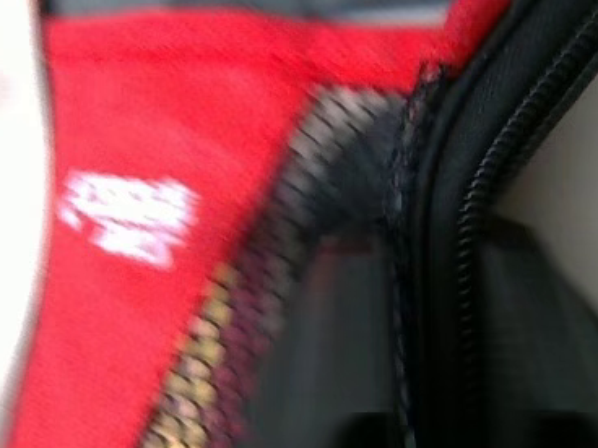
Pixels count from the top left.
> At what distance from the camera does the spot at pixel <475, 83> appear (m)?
The depth is 0.077m.
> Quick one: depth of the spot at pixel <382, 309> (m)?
Around 0.068m.
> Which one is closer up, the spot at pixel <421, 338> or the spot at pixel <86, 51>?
That would be the spot at pixel <421, 338>.
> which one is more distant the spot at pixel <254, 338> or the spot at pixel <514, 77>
That's the spot at pixel <254, 338>.
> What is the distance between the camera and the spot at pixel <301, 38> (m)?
The camera is 0.101m from the spot at pixel <301, 38>.
